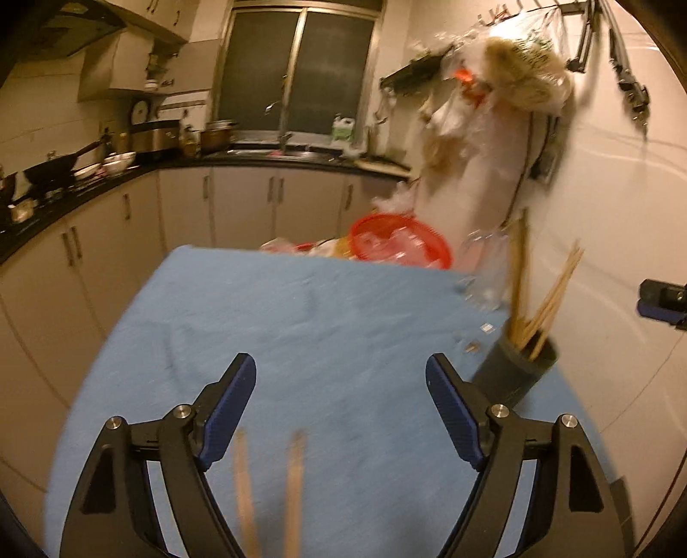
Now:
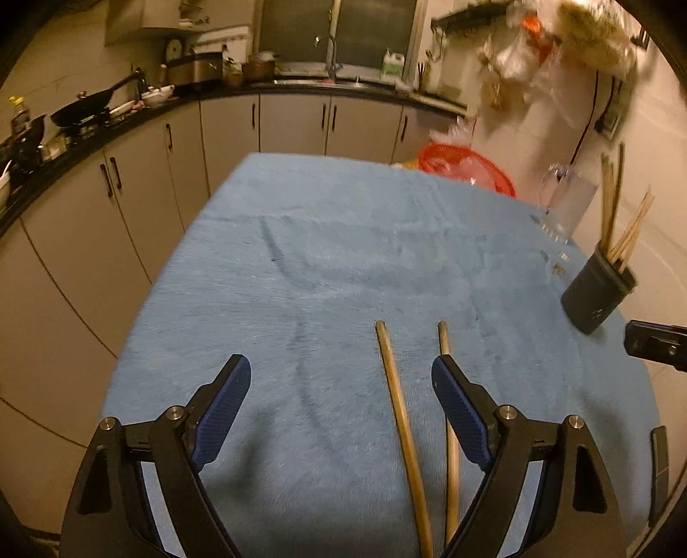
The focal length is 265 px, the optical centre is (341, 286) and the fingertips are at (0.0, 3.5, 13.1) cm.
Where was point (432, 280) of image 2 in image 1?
[302, 387]
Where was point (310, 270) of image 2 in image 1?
[195, 379]
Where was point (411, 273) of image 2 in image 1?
[283, 380]
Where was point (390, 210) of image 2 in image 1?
[284, 310]
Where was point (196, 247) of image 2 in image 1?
[113, 351]
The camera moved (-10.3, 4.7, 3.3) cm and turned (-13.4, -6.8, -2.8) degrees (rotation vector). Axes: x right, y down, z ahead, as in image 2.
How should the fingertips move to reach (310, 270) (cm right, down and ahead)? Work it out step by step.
Same point in image 1: (195, 379)
Lens distortion: too large to triangulate
Estimated depth ~ 24.0 cm
Right of the camera = (x - centre x) * depth / focal length = (310 - 341) * 24.0 / 265 = -2.8 cm
Down from the camera = (y - centre y) * depth / focal length = (270 - 286) * 24.0 / 265 = -1.4 cm
Offset = (right, down, depth) - fingertips = (-2.8, -1.4, 24.0) - (0.0, 3.5, 13.1) = (-2.8, -4.9, 10.9) cm
Between the fingers? no
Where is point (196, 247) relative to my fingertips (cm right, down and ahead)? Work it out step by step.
Same point in image 1: (113, 351)
Lens distortion: too large to triangulate
Estimated depth ~ 24.2 cm
Right of the camera ~ -15.1 cm
Down from the camera ~ -4.0 cm
Offset = (right, down, depth) - fingertips = (-15.1, -4.0, 24.2) - (0.0, 3.5, 13.1) = (-15.1, -7.5, 11.1) cm
Between the fingers? no
